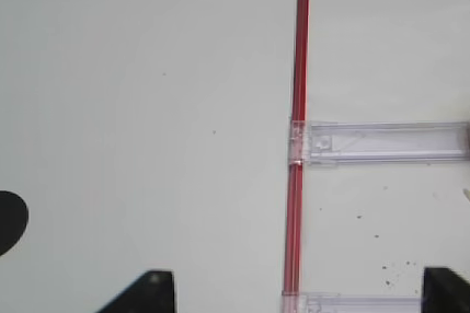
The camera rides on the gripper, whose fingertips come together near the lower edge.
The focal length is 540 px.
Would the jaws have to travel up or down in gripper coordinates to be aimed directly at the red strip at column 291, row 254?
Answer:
down
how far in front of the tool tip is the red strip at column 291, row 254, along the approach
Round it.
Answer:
about 21 cm
